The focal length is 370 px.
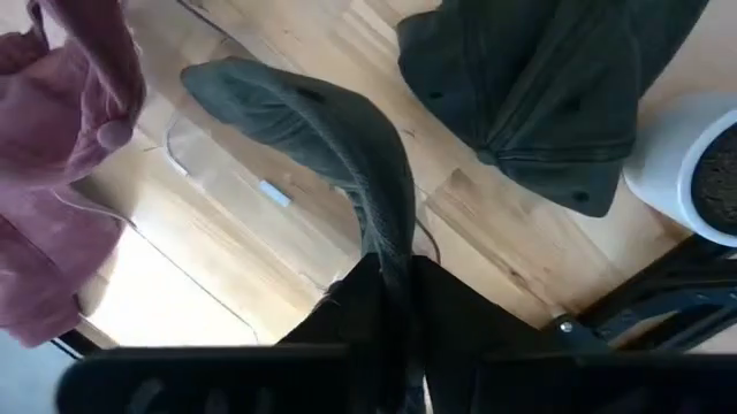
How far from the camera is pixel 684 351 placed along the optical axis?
0.319 m

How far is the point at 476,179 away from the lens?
1.051 ft

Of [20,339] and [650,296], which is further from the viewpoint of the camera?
[20,339]

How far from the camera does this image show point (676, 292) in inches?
11.28

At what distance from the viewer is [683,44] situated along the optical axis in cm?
26.7

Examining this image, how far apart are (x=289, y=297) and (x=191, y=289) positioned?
0.112 metres

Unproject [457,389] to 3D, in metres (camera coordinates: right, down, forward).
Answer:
(0.016, 0.032, 0.067)

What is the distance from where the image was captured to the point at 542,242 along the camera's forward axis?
329mm

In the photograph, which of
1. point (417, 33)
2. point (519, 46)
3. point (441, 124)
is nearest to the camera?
point (519, 46)

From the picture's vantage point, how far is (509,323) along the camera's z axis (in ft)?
0.217

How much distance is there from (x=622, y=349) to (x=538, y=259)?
11.1cm

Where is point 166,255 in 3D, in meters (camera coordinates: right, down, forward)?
(-0.218, 0.048, 0.395)

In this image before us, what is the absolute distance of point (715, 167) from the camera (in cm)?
22.8

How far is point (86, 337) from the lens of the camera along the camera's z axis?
1.481 ft

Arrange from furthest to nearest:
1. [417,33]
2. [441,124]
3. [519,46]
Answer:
[441,124] → [417,33] → [519,46]

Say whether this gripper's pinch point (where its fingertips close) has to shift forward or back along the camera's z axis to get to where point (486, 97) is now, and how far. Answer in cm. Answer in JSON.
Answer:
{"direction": "forward", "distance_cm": 15.3}

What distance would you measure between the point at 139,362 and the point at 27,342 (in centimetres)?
52.5

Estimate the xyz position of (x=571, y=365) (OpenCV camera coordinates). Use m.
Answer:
(0.020, 0.015, 0.037)

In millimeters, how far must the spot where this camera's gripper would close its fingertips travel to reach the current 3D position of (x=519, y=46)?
198

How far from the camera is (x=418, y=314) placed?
0.092 meters

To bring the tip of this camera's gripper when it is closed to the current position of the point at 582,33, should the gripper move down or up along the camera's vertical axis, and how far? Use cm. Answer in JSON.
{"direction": "up", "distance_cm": 12.5}

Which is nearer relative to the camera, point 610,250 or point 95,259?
point 610,250

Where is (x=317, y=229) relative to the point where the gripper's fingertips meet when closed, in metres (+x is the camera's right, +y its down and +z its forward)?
(-0.062, -0.002, 0.248)

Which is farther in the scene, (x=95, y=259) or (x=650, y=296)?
(x=95, y=259)

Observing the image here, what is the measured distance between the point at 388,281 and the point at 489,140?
8.73 inches

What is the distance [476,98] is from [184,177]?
278 millimetres

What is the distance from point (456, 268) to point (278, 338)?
20.9 cm
